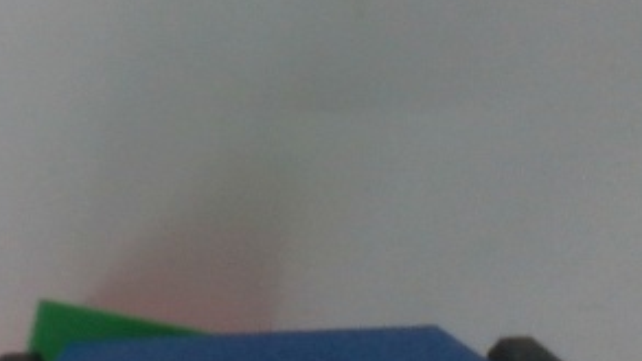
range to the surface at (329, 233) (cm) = 26.8
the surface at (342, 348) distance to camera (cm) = 16.6
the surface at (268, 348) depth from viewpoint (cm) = 16.4
